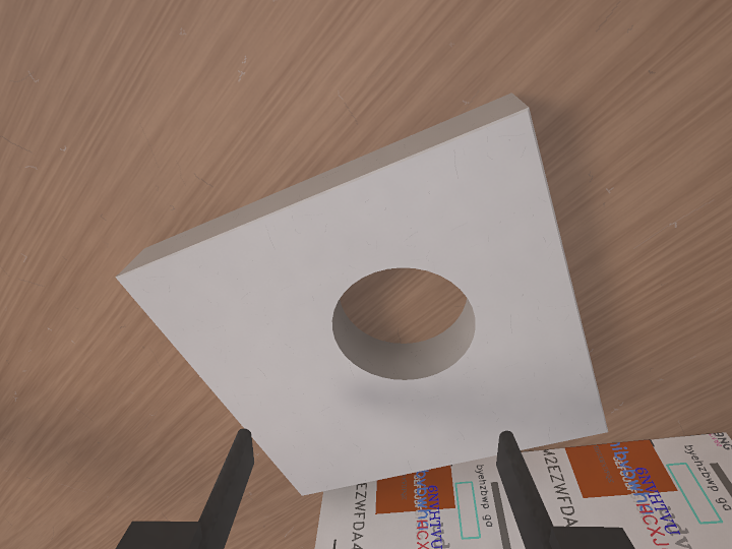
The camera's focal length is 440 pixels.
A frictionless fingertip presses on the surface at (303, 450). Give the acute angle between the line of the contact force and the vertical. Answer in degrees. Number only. 0
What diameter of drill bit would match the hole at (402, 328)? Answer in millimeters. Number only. 43
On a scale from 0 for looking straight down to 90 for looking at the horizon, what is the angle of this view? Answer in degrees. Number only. 32
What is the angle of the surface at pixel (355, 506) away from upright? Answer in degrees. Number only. 0
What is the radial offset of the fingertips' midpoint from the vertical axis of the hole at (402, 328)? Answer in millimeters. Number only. 23
